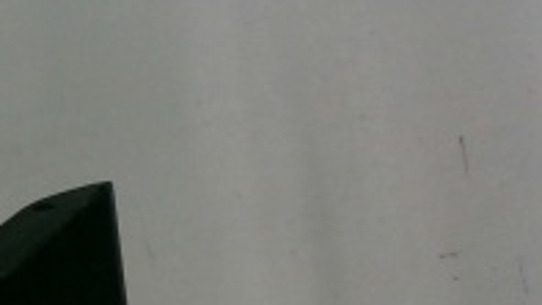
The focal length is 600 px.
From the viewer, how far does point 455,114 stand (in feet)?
0.750

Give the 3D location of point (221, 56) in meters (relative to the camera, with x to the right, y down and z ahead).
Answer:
(-0.018, -0.037, 0.234)

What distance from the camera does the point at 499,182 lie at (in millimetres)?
225

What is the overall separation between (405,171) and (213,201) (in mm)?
74

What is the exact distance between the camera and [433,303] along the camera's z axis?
0.221m

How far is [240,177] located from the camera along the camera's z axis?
22.9 centimetres

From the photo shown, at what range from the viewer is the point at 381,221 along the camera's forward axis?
8.86 inches

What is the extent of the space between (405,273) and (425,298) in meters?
0.012

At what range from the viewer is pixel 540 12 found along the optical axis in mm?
232

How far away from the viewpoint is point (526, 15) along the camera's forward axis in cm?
23.2

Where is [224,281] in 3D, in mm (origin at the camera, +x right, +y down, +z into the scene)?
(-17, 48, 225)

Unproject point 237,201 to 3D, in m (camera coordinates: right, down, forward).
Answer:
(-0.012, 0.019, 0.228)

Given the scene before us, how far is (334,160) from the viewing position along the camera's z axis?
0.749 feet

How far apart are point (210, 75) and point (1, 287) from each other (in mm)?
171

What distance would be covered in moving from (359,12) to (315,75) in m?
0.031

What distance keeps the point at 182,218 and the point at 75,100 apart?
0.197ft

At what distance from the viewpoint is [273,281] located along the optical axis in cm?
22.4

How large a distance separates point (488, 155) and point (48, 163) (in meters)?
0.167
